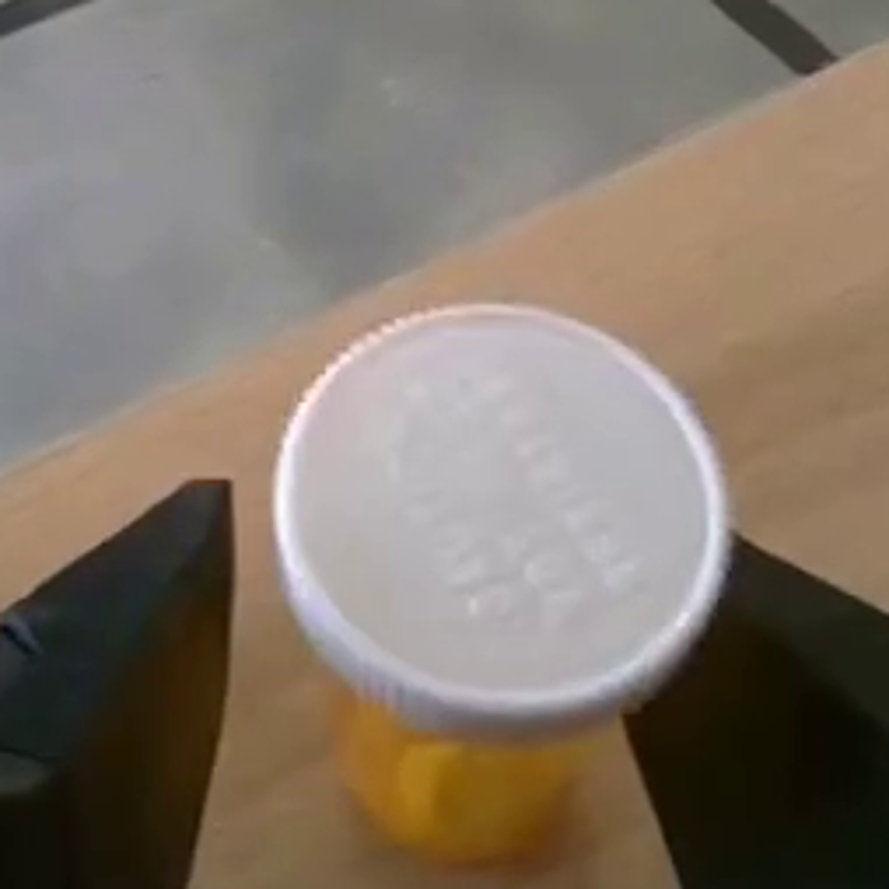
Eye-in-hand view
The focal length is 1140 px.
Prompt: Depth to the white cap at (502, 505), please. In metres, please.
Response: 0.071 metres

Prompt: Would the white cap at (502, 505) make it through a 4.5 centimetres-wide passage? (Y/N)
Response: Y

